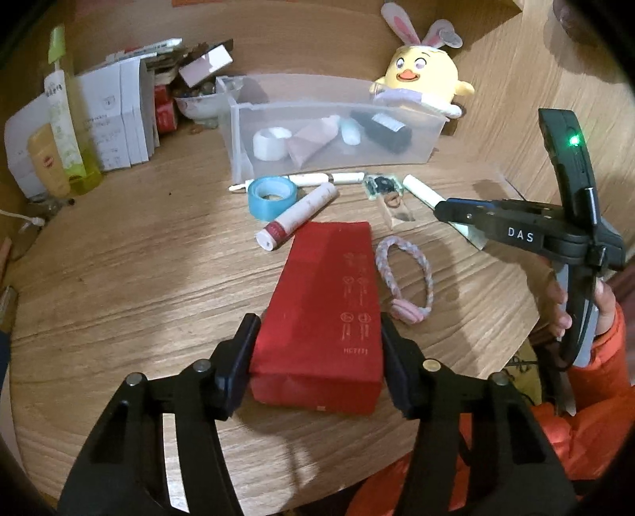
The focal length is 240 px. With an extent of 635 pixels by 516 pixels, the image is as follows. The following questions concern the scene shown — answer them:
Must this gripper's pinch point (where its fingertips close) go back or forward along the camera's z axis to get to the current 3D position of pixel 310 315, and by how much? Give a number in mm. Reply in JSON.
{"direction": "back", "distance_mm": 22}

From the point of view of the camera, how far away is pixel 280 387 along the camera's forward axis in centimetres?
8.7

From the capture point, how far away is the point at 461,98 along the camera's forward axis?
36.0cm

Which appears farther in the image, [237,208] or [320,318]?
[237,208]

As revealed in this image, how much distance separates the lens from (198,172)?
218 mm

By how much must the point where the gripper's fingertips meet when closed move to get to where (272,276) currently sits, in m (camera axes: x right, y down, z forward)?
(-0.028, -0.022, 0.023)

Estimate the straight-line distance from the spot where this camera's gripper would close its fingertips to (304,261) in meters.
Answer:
0.035

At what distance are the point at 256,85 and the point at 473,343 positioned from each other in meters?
0.367

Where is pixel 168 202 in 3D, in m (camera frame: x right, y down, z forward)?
(-0.133, -0.049, 0.186)

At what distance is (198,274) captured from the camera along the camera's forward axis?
146 mm

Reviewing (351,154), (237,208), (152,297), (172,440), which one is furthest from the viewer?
(351,154)

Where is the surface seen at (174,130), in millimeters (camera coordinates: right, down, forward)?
(-210, -185, 278)

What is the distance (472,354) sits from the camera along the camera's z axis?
130 mm

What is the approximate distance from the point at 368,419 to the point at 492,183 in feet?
1.283

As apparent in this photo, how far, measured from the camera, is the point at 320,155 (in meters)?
0.223

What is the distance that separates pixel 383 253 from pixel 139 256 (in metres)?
0.179

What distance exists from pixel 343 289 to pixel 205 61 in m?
0.345

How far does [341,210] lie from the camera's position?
8.02 inches

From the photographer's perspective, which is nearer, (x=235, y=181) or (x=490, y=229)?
(x=490, y=229)

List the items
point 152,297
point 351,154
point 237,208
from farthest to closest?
1. point 351,154
2. point 237,208
3. point 152,297

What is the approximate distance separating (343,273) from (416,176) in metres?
0.201

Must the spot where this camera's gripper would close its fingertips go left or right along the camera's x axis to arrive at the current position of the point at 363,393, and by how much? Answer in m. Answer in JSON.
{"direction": "right", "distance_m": 0.018}

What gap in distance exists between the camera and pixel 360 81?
0.309 m

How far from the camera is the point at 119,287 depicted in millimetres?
128

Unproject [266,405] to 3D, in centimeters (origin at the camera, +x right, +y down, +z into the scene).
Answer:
(-2.5, 7.4, 10.3)

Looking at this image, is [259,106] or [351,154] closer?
[259,106]

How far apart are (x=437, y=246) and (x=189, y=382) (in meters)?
0.199
